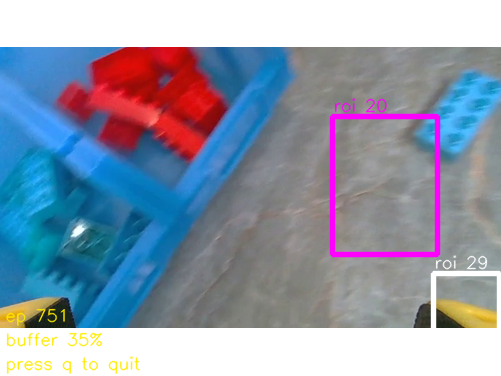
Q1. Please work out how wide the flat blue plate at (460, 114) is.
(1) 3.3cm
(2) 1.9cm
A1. (1)

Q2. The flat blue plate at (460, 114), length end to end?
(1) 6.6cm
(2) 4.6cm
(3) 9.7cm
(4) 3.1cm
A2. (1)

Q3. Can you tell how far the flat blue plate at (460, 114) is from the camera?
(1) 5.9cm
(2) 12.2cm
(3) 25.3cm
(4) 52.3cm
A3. (3)

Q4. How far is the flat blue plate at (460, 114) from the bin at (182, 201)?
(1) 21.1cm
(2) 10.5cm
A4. (1)

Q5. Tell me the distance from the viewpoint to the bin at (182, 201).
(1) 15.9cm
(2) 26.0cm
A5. (2)

